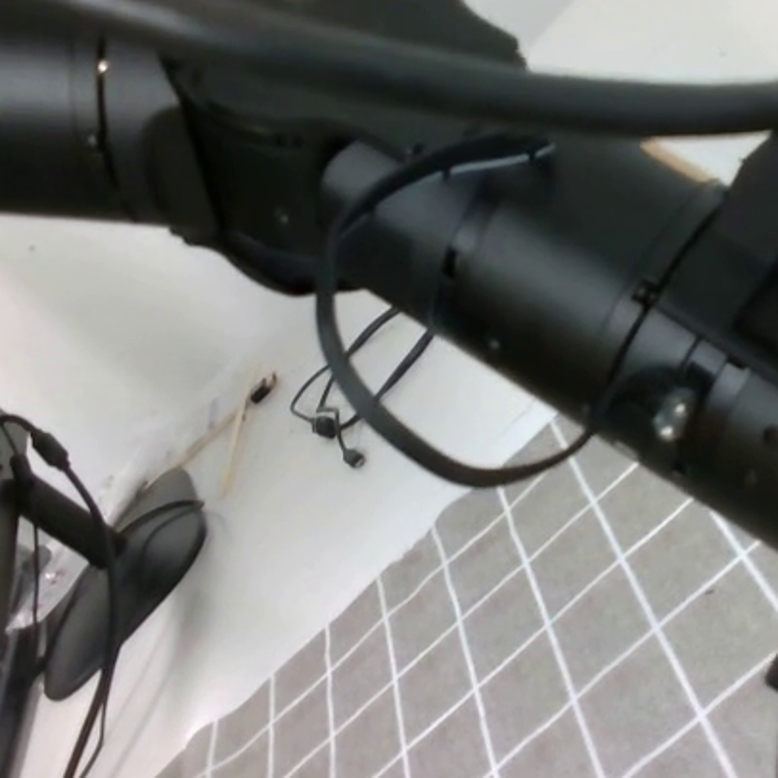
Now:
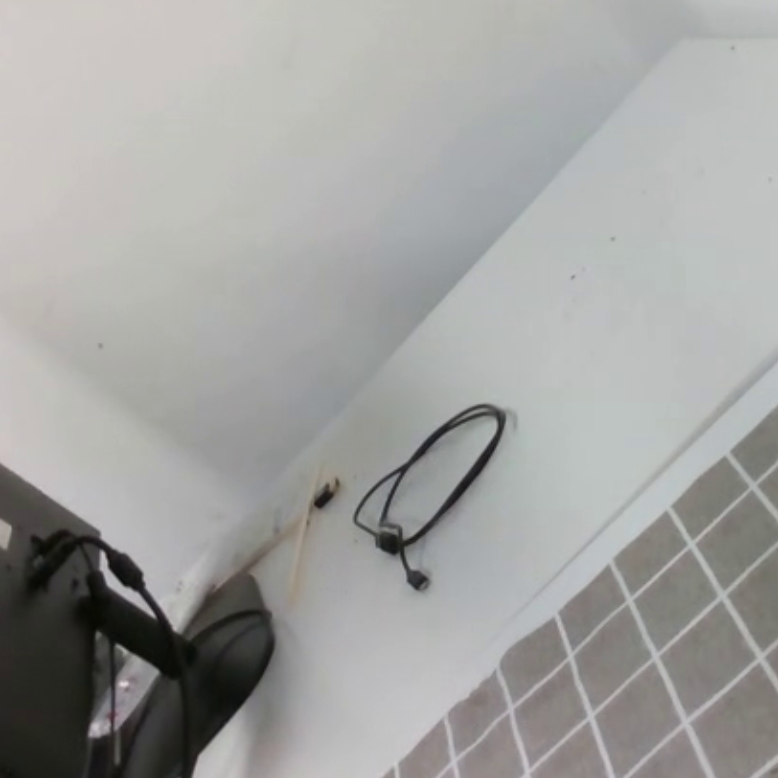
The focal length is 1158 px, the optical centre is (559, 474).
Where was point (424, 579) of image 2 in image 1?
[360, 457]
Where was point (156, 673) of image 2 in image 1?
[84, 564]
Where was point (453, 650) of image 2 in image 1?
[388, 518]
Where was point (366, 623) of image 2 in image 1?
[301, 503]
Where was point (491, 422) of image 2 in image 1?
hidden
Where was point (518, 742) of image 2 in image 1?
[451, 593]
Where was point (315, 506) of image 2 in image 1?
[251, 401]
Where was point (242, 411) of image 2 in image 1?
[179, 319]
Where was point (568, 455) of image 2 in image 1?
hidden
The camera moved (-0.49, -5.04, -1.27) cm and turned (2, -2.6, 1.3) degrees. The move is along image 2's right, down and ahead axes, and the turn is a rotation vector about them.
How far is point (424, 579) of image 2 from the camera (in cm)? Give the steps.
In image 1: (360, 457)
Lens distortion: small
Without the rotation = (360, 457) rotated by (-2, 2.6, -1.3) degrees = (414, 501)
Disparity in y = 501 − 579 = -78 px
Pixels from centre = 501 − 474 = 27 px
Depth = (focal length × move down − pixels from centre × move ahead) / disparity = (1158 × (-5.04) − 27 × (-1.27)) / (-78) = (-5836.32 − (-34.29)) / (-78) = -5802.03 / (-78) = 74.4 cm
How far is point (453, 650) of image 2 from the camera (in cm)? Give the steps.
In image 1: (388, 518)
Lens distortion: small
Without the rotation = (388, 518) rotated by (-2, 2.6, -1.3) degrees = (443, 561)
Disparity in y = 561 − 650 = -89 px
Pixels from centre = 561 − 474 = 87 px
Depth = (focal length × move down − pixels from centre × move ahead) / disparity = (1158 × (-5.04) − 87 × (-1.27)) / (-89) = (-5836.32 − (-110.49)) / (-89) = -5725.83 / (-89) = 64.3 cm
